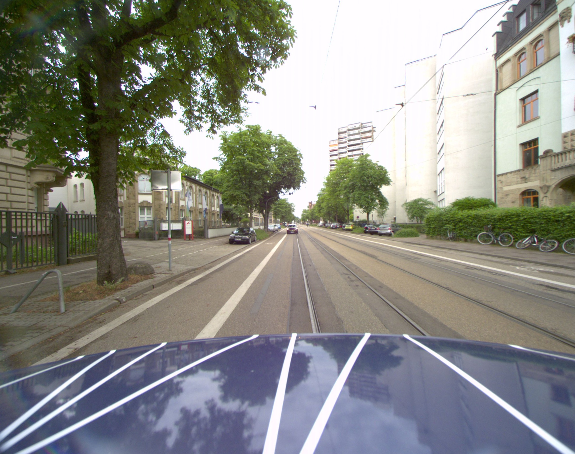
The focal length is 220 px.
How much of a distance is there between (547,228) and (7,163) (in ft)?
85.1

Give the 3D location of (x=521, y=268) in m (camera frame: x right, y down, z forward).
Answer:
(8.62, 1.53, 7.69)

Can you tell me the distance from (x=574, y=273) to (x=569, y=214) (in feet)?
12.5

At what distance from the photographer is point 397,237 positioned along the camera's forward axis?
2156 cm

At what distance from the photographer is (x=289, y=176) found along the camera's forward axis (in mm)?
34650

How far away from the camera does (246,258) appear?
11.1 metres

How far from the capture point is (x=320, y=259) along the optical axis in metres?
9.93

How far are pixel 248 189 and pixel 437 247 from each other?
19.7 m

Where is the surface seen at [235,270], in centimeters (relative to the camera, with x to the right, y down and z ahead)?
(-192, 162, 817)

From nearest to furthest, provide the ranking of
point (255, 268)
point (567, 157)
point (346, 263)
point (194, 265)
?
point (255, 268) < point (346, 263) < point (194, 265) < point (567, 157)

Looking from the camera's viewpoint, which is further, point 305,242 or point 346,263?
point 305,242

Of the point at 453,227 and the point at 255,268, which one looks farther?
the point at 453,227

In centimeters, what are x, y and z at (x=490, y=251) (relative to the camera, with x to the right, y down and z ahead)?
(1094, 129, 1131)

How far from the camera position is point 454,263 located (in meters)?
8.78

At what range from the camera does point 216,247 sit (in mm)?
15816

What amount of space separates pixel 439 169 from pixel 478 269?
1067 inches

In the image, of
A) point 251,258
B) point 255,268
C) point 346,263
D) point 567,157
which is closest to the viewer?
point 255,268

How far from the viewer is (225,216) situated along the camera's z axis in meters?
49.3

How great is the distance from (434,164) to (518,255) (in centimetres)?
2592

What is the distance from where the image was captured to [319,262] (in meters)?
9.09

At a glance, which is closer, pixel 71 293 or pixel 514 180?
pixel 71 293

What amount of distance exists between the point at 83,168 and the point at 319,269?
6.93 meters

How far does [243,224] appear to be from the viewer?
42.9 metres
